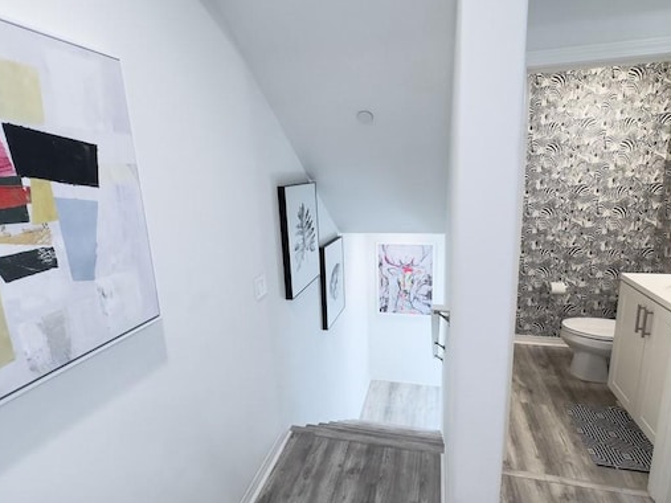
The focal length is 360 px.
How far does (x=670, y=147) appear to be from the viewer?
2831 millimetres

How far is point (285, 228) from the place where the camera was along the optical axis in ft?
6.93

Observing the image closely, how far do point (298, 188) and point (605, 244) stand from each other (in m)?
2.77

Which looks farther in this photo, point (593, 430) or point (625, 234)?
point (625, 234)

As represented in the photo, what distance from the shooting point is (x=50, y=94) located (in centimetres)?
86

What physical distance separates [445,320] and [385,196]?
104cm

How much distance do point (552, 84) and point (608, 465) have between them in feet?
9.21

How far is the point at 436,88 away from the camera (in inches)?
67.9

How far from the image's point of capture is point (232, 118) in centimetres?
162

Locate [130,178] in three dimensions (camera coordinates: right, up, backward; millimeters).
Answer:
(-591, 214, -1069)

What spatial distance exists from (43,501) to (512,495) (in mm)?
1932

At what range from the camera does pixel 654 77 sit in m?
2.75

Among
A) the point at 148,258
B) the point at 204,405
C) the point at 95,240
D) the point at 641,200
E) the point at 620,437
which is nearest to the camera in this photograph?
the point at 95,240

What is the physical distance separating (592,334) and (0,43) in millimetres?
3512

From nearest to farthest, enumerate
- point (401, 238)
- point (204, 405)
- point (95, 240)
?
1. point (95, 240)
2. point (204, 405)
3. point (401, 238)

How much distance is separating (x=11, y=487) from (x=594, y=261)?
3.86m

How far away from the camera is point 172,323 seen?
1.30 meters

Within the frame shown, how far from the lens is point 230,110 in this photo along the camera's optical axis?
5.28 ft

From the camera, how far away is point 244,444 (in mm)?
1826

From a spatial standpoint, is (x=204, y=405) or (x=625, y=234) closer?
(x=204, y=405)

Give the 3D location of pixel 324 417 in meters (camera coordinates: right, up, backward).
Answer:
(-0.09, -1.46, -3.25)

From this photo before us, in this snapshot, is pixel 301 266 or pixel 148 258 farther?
pixel 301 266

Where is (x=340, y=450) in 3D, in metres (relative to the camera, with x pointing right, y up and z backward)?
(0.04, -1.19, -2.21)
